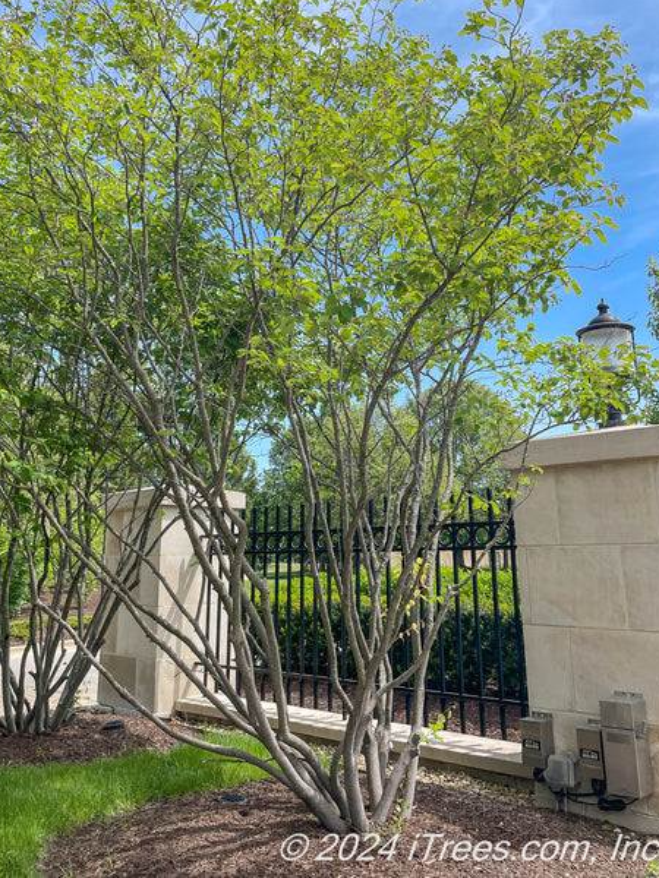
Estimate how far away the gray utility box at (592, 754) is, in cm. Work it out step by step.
Opposite edges: (588, 722), (592, 780)
Physical span ≈ 32.9 cm
Span in pixels = √((592 - 588)² + (780 - 722)²) = 58 px
Focal length ≈ 720 px
Depth = focal length × physical span / span in pixels = 720 × 32.9 / 58 = 408.4 cm
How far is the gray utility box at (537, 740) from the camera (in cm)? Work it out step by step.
Opposite edges: (535, 712), (539, 770)
Physical span ≈ 34.3 cm
Span in pixels = √((539 - 535)² + (770 - 712)²) = 58 px
Depth = focal length × physical span / span in pixels = 720 × 34.3 / 58 = 425.8 cm
